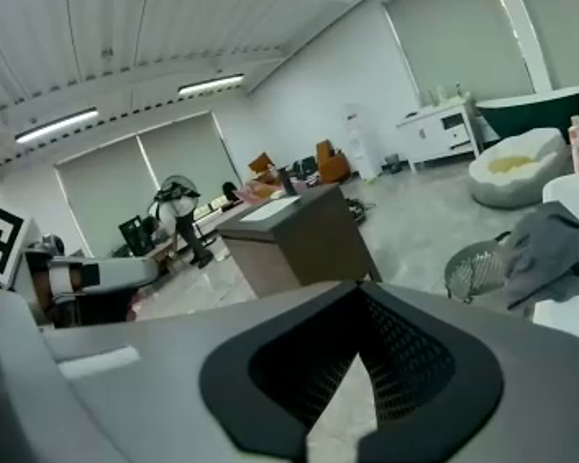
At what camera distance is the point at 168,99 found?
4485 mm

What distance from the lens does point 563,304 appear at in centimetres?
36.2

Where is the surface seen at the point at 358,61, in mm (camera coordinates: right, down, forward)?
(956, -2605, 3139)

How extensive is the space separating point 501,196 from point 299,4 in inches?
134.05

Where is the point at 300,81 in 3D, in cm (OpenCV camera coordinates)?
(9.2, -281.1, 420.0)

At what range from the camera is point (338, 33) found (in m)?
3.098

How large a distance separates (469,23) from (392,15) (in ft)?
3.748

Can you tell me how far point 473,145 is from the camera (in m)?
2.196

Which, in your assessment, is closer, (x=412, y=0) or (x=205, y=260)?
(x=412, y=0)

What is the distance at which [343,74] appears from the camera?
345.9cm

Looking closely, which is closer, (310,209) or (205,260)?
(310,209)

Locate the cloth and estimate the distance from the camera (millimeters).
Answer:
[547,253], 337 millimeters

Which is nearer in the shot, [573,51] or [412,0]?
[573,51]

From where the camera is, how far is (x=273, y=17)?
268.7 cm

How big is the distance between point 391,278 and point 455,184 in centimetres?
137.6

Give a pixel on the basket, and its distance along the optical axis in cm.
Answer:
(478, 273), 98.0 cm

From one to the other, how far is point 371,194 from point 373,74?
6.168 ft

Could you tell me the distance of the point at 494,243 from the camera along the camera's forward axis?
875 mm

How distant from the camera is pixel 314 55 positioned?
3655 mm
